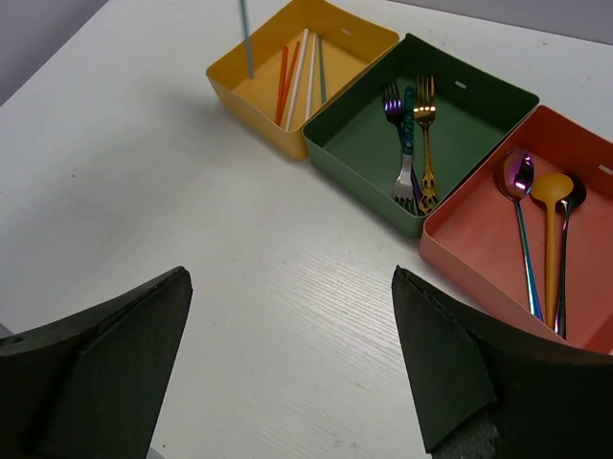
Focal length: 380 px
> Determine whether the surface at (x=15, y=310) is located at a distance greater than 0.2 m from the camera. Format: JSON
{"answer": true}
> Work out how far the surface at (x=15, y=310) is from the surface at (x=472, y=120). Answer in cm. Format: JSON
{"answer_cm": 63.1}
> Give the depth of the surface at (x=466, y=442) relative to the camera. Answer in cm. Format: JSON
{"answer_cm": 8.2}
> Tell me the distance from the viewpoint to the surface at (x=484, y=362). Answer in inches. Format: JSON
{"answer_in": 2.9}
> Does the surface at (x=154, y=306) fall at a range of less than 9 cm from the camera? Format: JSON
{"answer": false}
